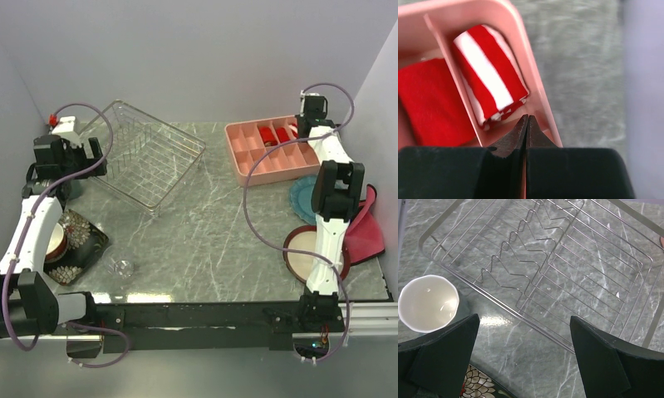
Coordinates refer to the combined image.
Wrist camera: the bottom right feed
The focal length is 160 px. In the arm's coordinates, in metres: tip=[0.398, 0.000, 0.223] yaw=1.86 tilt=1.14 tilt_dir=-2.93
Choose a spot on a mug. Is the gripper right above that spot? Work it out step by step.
Mug: pixel (428, 303)
Going straight down, the gripper lands at: (513, 331)
Offset right in the picture ≈ -0.147 m
Offset up in the picture ≈ 0.040 m
Picture right, in the arm's axes = (cos(yaw), sin(yaw)) = (cos(1.86), sin(1.86)) = (-0.285, 0.958)
Picture up, in the arm's axes = (-sin(yaw), cos(yaw)) = (-0.958, -0.285)
Move = offset right * picture right + offset up * picture up = -0.147 * (-0.285, 0.958) + 0.040 * (-0.958, -0.285) = (0.004, -0.152) m
Goal = tip + move = (0.398, 0.000) + (0.004, -0.152) = (0.402, -0.152) m
Length of the move = sqrt(0.004^2 + (-0.152)^2) = 0.152 m
Lined up (within 0.02 m)? 0.152 >= 0.02, so no
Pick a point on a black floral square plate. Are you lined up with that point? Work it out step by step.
Black floral square plate: pixel (479, 387)
Going straight down, the gripper lands at: (513, 331)
Offset right in the picture ≈ -0.060 m
Offset up in the picture ≈ -0.108 m
Picture right, in the arm's axes = (cos(yaw), sin(yaw)) = (cos(1.86), sin(1.86)) = (-0.285, 0.958)
Picture up, in the arm's axes = (-sin(yaw), cos(yaw)) = (-0.958, -0.285)
Move = offset right * picture right + offset up * picture up = -0.060 * (-0.285, 0.958) + (-0.108) * (-0.958, -0.285) = (0.121, -0.027) m
Goal = tip + move = (0.398, 0.000) + (0.121, -0.027) = (0.519, -0.027) m
Length of the move = sqrt(0.121^2 + (-0.027)^2) = 0.124 m
Lined up (within 0.02 m)? 0.124 >= 0.02, so no
